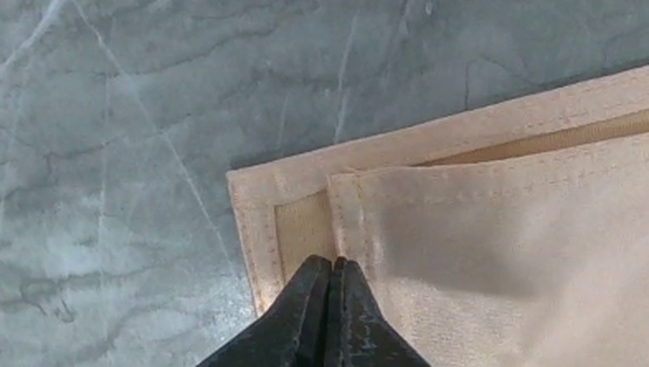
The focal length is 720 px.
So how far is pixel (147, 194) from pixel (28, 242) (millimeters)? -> approximately 30 mm
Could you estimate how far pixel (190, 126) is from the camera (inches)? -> approximately 5.9 in
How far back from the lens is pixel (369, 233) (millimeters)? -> approximately 153 mm
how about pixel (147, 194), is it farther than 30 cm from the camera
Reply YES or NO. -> NO
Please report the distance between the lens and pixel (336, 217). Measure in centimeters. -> approximately 15.3 cm
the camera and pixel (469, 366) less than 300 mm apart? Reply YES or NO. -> YES
